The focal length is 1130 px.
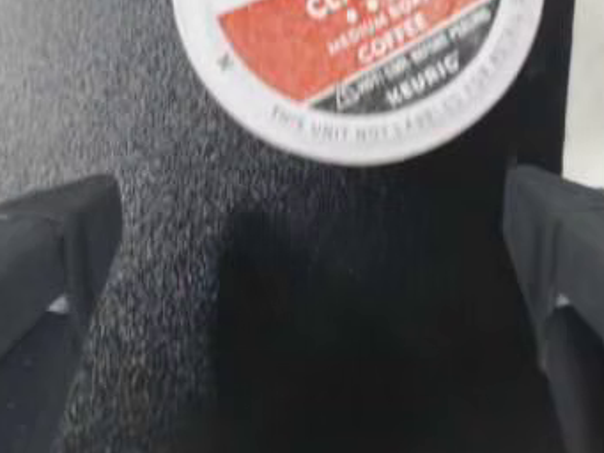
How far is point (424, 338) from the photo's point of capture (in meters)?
0.19

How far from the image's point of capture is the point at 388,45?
0.15 m

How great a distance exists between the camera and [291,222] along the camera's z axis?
19.0 centimetres

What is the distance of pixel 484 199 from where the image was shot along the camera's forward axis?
0.19m

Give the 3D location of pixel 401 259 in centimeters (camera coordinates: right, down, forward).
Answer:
(1.7, 0.5, 18.9)

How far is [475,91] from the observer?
152 mm

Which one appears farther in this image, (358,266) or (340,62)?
(358,266)

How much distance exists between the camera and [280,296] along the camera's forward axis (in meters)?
0.19

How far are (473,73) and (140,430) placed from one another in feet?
0.28

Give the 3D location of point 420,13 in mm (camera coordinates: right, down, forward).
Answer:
(16, -29, 153)

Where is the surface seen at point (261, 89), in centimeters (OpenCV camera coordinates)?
(-0.6, -1.9, 15.3)

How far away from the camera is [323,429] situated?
0.19m

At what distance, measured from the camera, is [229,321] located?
0.625 feet

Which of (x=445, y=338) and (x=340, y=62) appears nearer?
(x=340, y=62)

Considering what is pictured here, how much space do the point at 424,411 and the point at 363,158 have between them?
5.6 centimetres

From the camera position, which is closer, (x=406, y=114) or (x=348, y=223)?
(x=406, y=114)

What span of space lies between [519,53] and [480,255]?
0.05 meters

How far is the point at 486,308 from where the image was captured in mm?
189

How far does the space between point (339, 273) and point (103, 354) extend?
0.139 feet

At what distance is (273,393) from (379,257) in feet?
0.10
